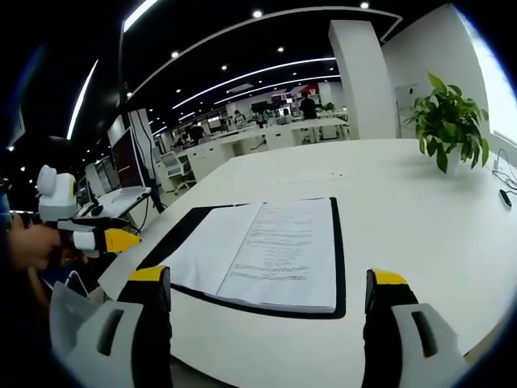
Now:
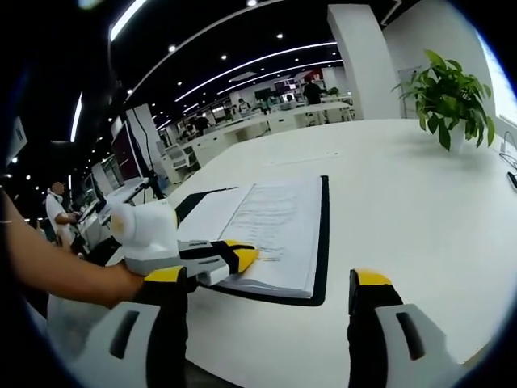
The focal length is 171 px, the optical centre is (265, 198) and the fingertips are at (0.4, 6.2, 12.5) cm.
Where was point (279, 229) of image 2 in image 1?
[297, 250]
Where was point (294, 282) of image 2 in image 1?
[317, 300]
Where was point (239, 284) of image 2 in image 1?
[262, 303]
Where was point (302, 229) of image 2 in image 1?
[319, 251]
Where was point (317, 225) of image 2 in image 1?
[332, 246]
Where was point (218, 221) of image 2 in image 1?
[231, 239]
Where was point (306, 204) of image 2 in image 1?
[320, 225]
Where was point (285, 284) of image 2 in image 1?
[309, 301]
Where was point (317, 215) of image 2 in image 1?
[331, 236]
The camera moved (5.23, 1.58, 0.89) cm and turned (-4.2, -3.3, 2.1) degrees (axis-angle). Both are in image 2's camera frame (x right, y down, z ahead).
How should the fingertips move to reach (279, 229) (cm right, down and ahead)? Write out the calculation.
In image 1: (297, 250)
Lens distortion: small
With the camera's turn undone = (297, 250) rotated by (4.2, 3.3, -2.1) degrees = (308, 236)
Shift in x = 308 - 279 = 29 px
Pixels from centre = 308 - 265 = 43 px
Depth = (focal length × move right - pixels from centre × move ahead) / shift = (171 × 5.23 - 43 × 0.89) / 29 = (894.33 - 38.27) / 29 = 856.06 / 29 = 29.5 cm
Right of the camera ≈ 2.6 cm
Down from the camera ≈ 5.5 cm
Offset = (right, down, depth) - fingertips = (2.6, 5.5, 29.5) - (0.4, 6.2, 12.5) = (2.2, -0.7, 17.0) cm
Between the fingers? no
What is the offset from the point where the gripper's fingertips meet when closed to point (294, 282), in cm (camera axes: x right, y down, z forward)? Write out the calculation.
In image 1: (317, 300)
Lens distortion: too large to triangulate
Estimated depth ≈ 19.1 cm
Right of the camera ≈ 3.6 cm
Down from the camera ≈ 10.4 cm
Offset = (right, down, depth) - fingertips = (3.6, 10.4, 19.1) - (0.4, 6.2, 12.5) = (3.2, 4.2, 6.6) cm
Between the fingers? no
